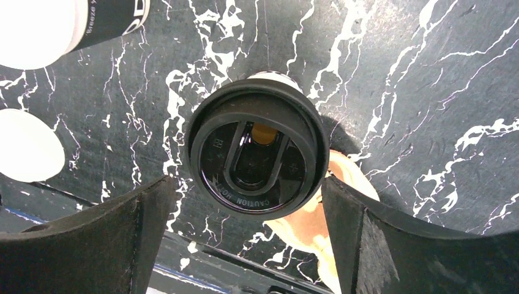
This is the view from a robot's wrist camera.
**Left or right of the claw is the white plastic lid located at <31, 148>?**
That's left.

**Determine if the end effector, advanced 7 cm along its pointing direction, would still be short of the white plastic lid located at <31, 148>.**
yep

